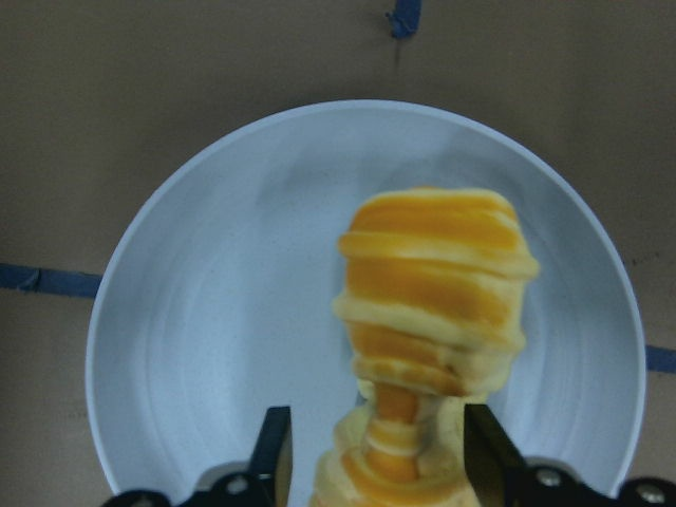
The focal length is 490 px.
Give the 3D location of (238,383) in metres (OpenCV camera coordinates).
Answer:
(-0.041, 0.052, 0.199)

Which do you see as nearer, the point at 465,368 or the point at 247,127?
the point at 465,368

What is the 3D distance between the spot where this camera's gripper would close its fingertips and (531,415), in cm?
7.6

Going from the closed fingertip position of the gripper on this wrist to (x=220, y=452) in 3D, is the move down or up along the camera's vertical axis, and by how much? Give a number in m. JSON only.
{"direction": "down", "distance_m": 0.023}

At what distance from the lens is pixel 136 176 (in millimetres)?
198

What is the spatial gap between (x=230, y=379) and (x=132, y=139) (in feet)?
0.342

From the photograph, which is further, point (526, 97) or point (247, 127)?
point (526, 97)

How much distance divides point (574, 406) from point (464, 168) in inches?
4.06

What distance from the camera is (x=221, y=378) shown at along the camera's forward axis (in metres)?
0.199

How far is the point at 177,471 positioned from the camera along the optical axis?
0.198 m

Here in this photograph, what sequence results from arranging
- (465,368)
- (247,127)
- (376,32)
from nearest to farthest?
(465,368), (247,127), (376,32)

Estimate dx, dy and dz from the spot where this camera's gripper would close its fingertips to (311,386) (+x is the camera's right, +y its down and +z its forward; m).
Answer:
(-0.024, -0.005, 0.038)

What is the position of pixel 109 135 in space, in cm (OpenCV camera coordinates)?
(-9.2, -4.8, 19.6)

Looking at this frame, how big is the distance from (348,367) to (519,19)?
15.2cm

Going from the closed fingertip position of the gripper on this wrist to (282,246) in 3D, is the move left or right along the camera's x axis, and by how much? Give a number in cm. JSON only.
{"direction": "left", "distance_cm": 3.5}

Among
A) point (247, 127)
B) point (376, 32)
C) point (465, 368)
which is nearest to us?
point (465, 368)

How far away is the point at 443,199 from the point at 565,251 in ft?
0.230

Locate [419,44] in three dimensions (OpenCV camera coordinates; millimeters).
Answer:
(31, -82, 191)

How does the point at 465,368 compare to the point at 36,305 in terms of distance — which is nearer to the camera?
the point at 465,368

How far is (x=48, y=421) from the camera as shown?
0.677 ft

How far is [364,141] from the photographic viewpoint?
7.11 inches

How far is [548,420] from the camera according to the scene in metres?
0.197

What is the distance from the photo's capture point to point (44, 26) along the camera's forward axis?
0.634 feet

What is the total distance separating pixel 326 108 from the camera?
17.0cm

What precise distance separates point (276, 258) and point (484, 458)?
0.107 meters

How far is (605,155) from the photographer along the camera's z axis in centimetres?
19.3

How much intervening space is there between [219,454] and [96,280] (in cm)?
8.7
